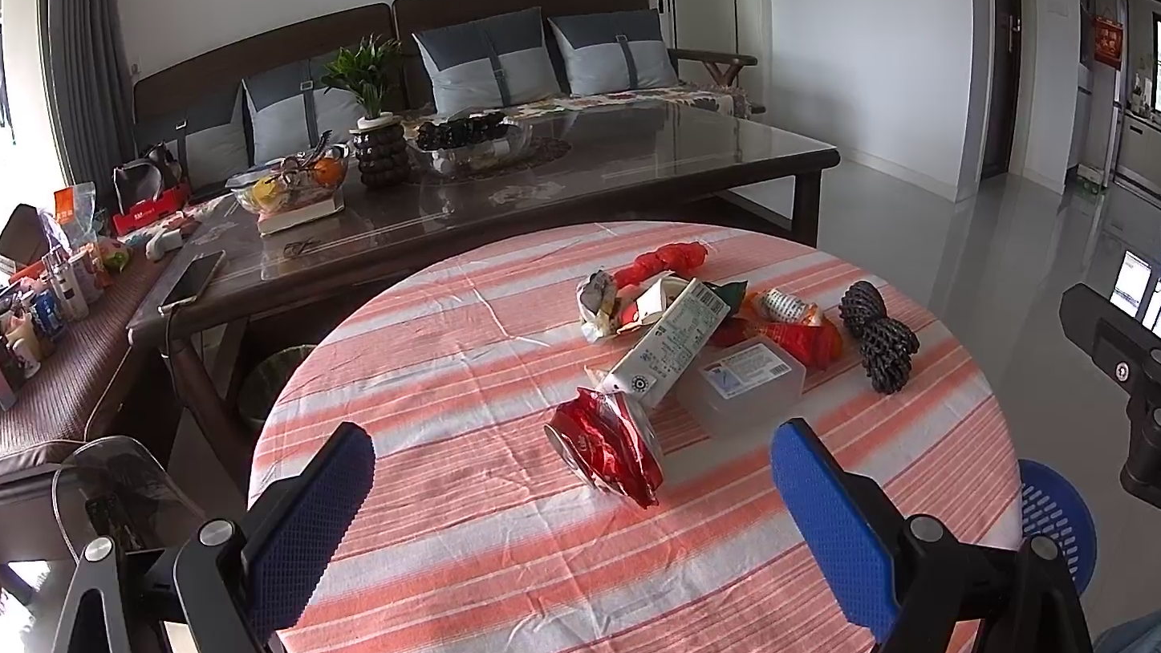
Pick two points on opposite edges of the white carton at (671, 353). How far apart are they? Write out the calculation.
Real size ≈ 3.9 cm
Endpoints: (647, 331), (687, 368)
Apparent size = sqrt((687 - 647)^2 + (368 - 331)^2) = 54 px
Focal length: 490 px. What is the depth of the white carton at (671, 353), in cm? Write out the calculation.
Distance from the camera = focal length * real size / apparent size = 490 * 3.9 / 54 = 35.4 cm
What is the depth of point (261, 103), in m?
1.629
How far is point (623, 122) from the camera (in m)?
1.189
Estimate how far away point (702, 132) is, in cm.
105.0
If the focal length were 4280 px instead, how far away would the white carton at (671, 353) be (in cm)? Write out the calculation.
Distance from the camera = focal length * real size / apparent size = 4280 * 3.9 / 54 = 309.1 cm
